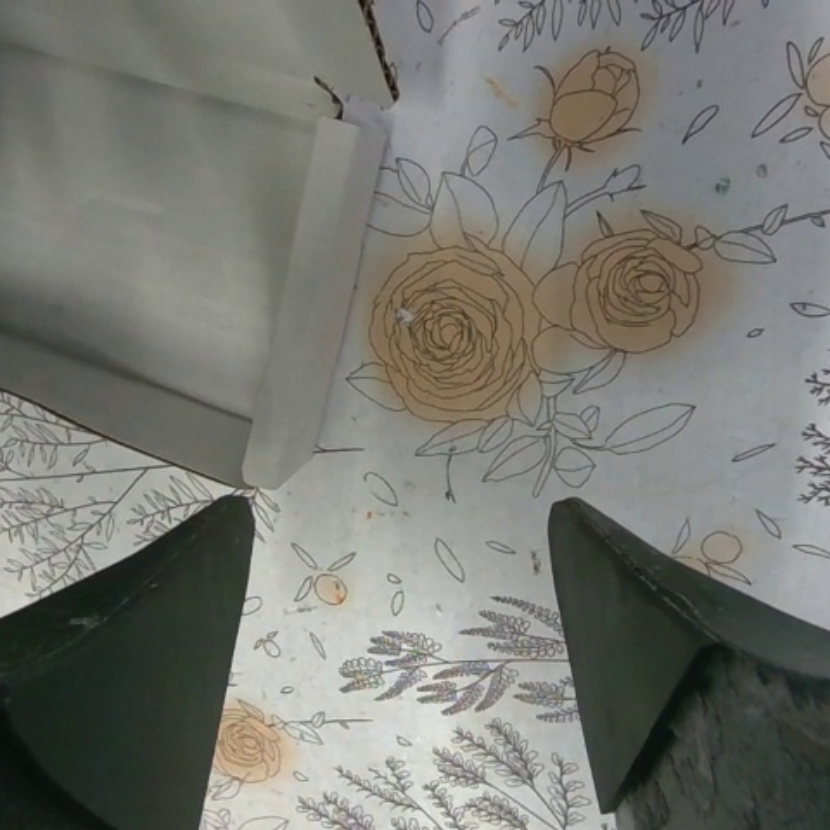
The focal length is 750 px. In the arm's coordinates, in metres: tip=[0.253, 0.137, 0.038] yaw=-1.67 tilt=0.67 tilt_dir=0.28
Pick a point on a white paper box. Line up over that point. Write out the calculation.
White paper box: at (134, 229)
Going straight down, the gripper lands at: (442, 462)
Error right in the image ≈ -0.080 m
Error up in the image ≈ 0.056 m
Image right, in the arm's axes = (cos(yaw), sin(yaw)) = (cos(-1.67), sin(-1.67)) = (-0.099, -0.995)
Image up, in the arm's axes = (-sin(yaw), cos(yaw)) = (0.995, -0.099)
Move = error right × image right + error up × image up = -0.080 × (-0.099, -0.995) + 0.056 × (0.995, -0.099) = (0.064, 0.074) m
Goal = tip + move = (0.253, 0.137) + (0.064, 0.074) = (0.317, 0.211) m
Distance to move = √(0.064² + 0.074²) = 0.098 m
Lined up before the move (within 0.02 m)? 0.098 ≥ 0.02, so no
